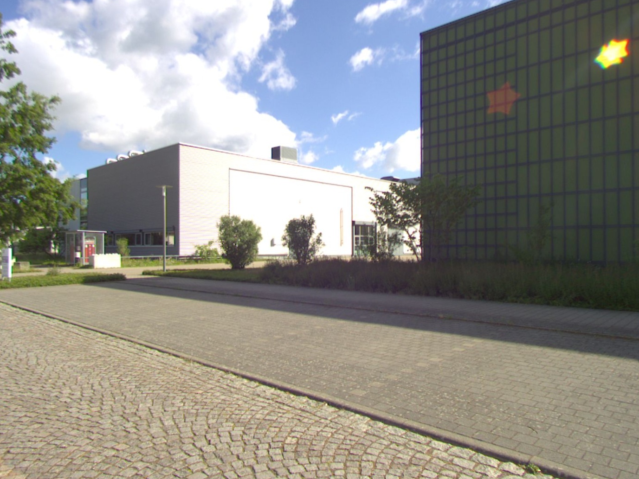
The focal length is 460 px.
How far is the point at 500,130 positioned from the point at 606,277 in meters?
9.73

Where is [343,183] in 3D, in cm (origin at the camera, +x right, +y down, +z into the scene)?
(248, -562, 4796)

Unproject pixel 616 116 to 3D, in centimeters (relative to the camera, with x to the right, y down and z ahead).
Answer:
(974, -392, 1553)

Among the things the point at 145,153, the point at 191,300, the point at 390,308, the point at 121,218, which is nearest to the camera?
the point at 390,308

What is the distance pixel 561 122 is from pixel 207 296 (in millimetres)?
13478

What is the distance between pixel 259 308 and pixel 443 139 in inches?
509

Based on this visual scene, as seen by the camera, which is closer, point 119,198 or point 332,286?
point 332,286

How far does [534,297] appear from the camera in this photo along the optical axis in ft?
34.5

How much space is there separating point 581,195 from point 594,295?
773 centimetres

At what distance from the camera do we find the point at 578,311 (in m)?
8.77

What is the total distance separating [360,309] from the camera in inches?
378

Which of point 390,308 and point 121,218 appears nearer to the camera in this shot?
point 390,308

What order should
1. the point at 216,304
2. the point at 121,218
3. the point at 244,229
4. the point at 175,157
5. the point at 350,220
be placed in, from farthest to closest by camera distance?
1. the point at 350,220
2. the point at 121,218
3. the point at 175,157
4. the point at 244,229
5. the point at 216,304

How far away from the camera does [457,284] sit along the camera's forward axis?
1190 cm

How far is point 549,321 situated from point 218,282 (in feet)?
37.9

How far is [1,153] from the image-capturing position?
2331 centimetres

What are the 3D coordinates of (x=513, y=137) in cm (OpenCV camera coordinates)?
(732, -376, 1776)

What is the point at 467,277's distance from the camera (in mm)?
11689

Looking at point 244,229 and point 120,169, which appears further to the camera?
point 120,169

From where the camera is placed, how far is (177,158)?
1336 inches

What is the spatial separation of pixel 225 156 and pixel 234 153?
0.94 meters

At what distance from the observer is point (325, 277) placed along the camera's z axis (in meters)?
14.6

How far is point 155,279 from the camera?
60.7 feet
